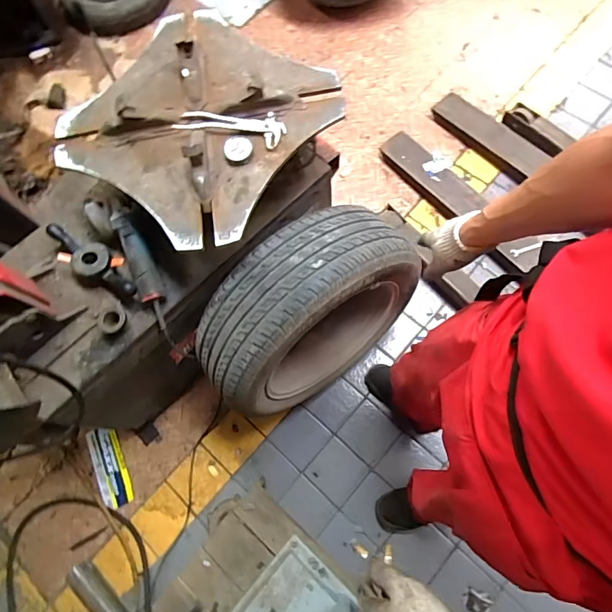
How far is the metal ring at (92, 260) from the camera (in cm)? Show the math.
Edge pixels: (70, 260), (110, 260)
True size: about 9.1 cm
Size in the image = 110 - 70 = 40 px
Focal length: about 430 px
Depth = focal length * true size / size in the image = 430 * 9.1 / 40 = 97.8 cm
